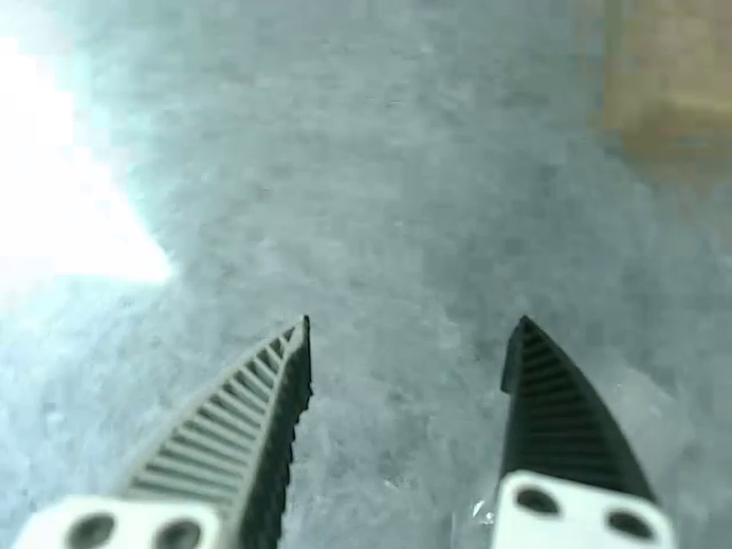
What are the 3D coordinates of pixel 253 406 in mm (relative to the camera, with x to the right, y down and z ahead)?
(-22, 25, 101)

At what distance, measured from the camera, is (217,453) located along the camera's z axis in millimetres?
89

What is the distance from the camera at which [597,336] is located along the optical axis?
8.85 inches

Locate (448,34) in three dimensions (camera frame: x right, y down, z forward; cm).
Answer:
(4.0, -11.5, 24.6)

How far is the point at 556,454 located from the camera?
0.291 ft

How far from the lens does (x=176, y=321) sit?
0.233 metres

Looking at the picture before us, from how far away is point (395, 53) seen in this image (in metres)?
0.246

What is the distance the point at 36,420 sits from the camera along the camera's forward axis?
22.8cm

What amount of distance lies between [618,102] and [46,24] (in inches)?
10.93

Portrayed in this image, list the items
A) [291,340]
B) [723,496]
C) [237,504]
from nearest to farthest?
[237,504], [291,340], [723,496]

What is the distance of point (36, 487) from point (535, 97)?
284mm

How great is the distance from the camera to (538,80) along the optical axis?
0.796ft

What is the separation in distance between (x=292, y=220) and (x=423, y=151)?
69 mm

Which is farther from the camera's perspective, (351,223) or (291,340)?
(351,223)

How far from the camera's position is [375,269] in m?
0.233

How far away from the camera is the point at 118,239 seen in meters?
0.239

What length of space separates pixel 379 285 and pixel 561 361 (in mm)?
127

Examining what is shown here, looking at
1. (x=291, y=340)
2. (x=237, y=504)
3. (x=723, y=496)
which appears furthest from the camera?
(x=723, y=496)

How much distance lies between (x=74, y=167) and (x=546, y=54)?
8.98 inches

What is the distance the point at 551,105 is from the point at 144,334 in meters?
0.214

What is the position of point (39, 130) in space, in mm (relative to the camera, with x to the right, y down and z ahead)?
(-155, -70, 247)

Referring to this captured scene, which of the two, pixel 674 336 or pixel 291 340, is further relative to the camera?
pixel 674 336

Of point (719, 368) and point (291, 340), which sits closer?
point (291, 340)
